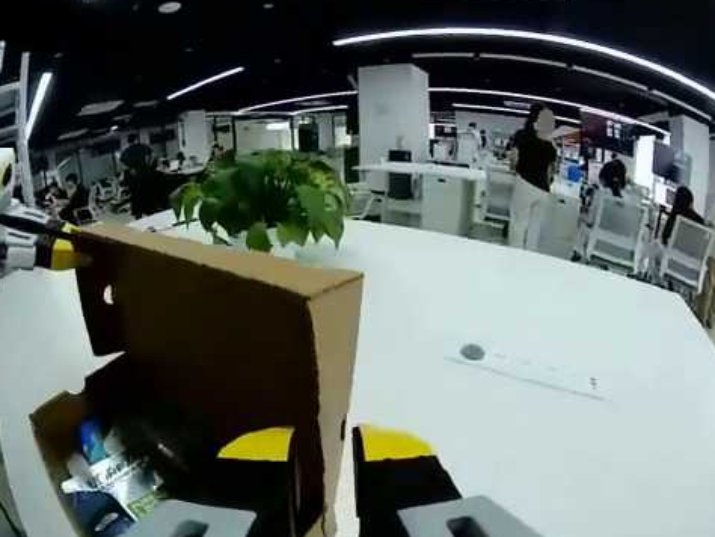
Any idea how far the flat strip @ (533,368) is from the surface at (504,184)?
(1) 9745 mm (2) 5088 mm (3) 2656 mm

(3)

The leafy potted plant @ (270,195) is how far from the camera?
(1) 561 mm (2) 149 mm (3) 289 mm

(1)

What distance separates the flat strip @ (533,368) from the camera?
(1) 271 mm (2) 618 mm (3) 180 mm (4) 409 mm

(4)

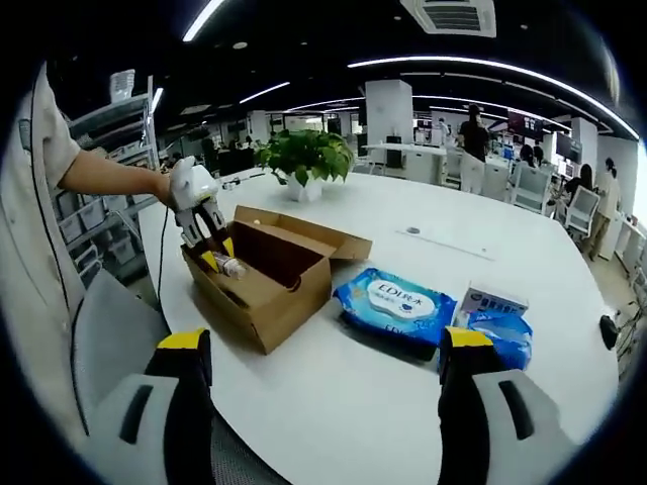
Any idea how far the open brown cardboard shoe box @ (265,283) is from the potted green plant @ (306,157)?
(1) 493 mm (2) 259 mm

(1)

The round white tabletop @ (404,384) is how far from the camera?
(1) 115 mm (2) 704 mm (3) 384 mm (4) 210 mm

(4)

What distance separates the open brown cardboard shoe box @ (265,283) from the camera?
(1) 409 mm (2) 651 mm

(1)

